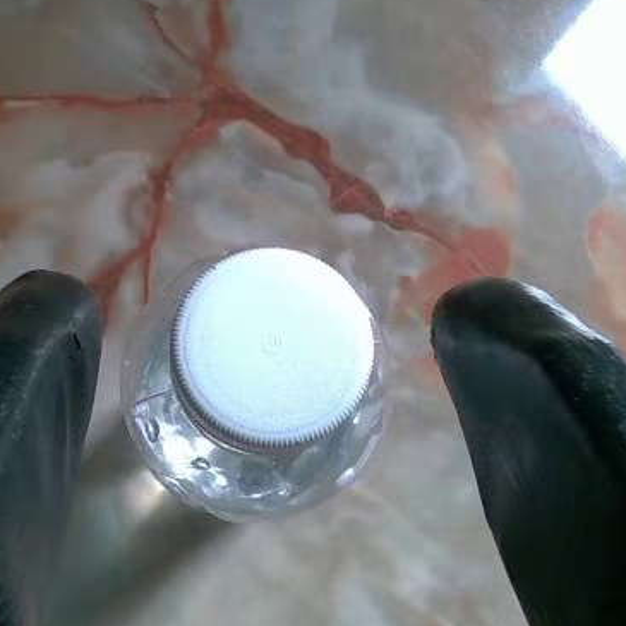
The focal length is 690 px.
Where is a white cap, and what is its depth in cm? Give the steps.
Pixel: (273, 331)
Edge pixels: (172, 347), (374, 347)
Size in pixels = 374 - 172 = 202 px
Real size ≈ 2.9 cm
Depth = focal length · real size / size in pixels = 690 · 2.9 / 202 = 9.9 cm
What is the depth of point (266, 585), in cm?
21.3
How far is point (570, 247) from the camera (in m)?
0.24
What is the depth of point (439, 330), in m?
0.10
